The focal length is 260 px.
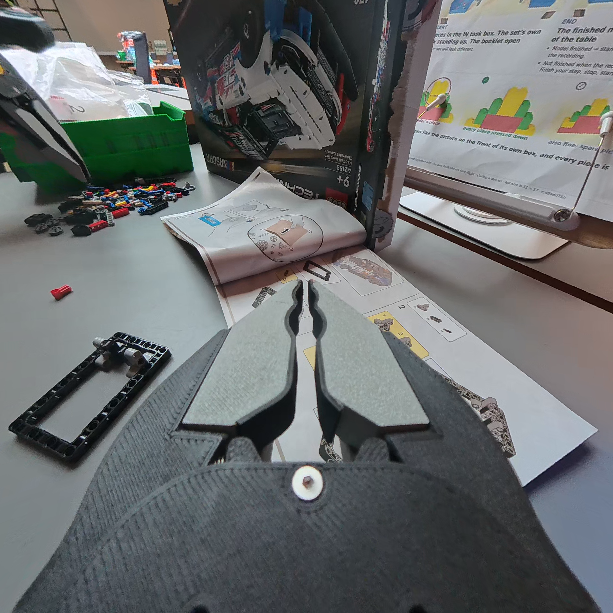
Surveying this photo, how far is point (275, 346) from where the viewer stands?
0.291 ft

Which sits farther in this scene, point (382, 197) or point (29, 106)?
point (29, 106)

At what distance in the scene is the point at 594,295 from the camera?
27.3cm

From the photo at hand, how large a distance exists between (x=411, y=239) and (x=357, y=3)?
0.789 feet

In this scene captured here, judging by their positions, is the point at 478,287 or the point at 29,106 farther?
the point at 29,106

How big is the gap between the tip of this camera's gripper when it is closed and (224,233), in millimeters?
180

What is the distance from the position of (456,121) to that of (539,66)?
0.076 meters

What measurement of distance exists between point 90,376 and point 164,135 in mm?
496

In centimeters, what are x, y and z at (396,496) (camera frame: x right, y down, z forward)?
(1.7, 3.6, 4.8)

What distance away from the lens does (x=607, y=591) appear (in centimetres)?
12.1

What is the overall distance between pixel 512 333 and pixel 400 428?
23.7 cm

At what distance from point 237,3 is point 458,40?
27.0cm

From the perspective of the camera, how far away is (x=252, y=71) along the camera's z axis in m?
0.354

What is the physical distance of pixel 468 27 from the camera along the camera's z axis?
294 mm

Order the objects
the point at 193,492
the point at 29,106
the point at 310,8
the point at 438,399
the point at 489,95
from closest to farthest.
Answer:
the point at 193,492
the point at 438,399
the point at 310,8
the point at 489,95
the point at 29,106

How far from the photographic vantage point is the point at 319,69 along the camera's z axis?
28.9cm

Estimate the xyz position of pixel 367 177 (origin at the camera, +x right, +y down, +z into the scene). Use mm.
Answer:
(68, -145, 290)

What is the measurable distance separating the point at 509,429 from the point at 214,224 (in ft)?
1.187

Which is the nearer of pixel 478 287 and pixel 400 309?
pixel 400 309

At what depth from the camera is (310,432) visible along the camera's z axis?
6.61 inches

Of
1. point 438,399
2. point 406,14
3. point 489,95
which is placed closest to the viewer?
point 438,399

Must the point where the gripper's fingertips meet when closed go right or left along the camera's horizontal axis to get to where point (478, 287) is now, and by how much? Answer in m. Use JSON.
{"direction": "right", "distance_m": 0.189}

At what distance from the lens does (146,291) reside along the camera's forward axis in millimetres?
276

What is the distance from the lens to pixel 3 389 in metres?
0.195

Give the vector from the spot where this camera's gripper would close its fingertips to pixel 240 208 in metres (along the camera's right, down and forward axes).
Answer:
(-0.101, -0.138, 0.245)

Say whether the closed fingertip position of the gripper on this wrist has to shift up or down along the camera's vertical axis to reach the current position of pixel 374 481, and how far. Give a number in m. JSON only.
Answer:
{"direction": "down", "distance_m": 0.048}

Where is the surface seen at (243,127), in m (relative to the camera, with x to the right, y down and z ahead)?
(-0.104, -0.295, 0.423)
